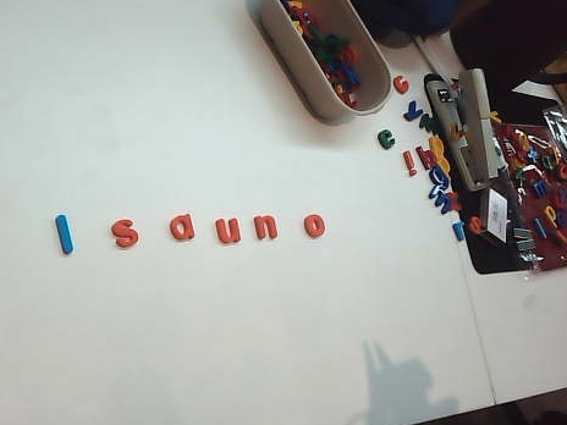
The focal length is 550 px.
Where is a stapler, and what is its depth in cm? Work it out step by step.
Pixel: (461, 109)
Endpoints: (456, 88), (480, 190)
Span in pixels = √((480 - 456)² + (190 - 88)²) = 105 px
True span ≈ 14.4 cm
Depth = focal length × true span / span in pixels = 550 × 14.4 / 105 = 75.4 cm
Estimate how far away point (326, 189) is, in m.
0.617
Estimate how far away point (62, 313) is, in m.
0.430
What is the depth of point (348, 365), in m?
0.563
